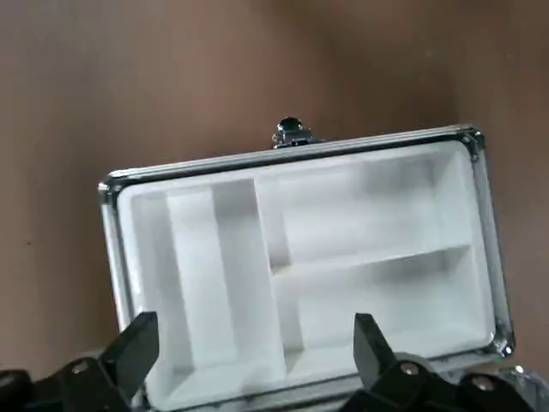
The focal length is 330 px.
Q1. Does the white partition at (300, 266) sit beyond the 340 millimetres mark from the camera?
A1. No

Q2. From where this photo was taken, how far away is pixel (233, 251) (millimeters)? Tell me briefly.
A2. Approximately 241 millimetres.

Q3. I want to know how far pixel (96, 256) is from the camera. Give it in millimeters. Tell me briefly.
A3. Pixel (96, 256) sits about 310 millimetres away.

Q4. Would you say pixel (392, 71) sits under 400 millimetres away from the camera?
A4. Yes

